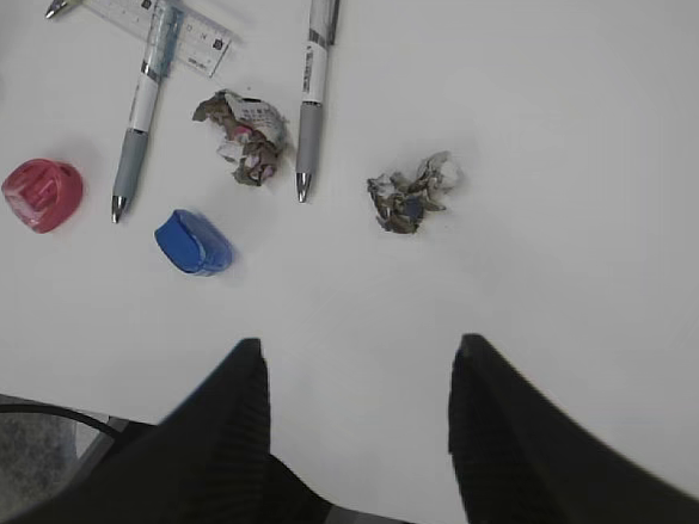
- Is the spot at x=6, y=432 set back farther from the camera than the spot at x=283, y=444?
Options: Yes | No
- Yes
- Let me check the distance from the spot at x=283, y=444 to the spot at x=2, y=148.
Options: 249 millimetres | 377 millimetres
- 249 millimetres
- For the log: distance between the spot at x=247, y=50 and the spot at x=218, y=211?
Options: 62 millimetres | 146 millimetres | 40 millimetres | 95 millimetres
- 95 millimetres
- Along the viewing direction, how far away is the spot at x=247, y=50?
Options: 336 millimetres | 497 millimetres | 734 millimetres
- 336 millimetres
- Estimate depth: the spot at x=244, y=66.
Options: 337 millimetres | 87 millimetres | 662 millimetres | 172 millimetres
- 337 millimetres
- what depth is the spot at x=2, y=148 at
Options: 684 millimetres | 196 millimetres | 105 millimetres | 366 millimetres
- 366 millimetres
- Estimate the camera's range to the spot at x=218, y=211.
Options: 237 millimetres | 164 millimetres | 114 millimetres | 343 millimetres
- 343 millimetres
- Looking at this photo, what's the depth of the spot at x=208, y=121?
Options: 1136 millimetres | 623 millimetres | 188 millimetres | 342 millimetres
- 342 millimetres
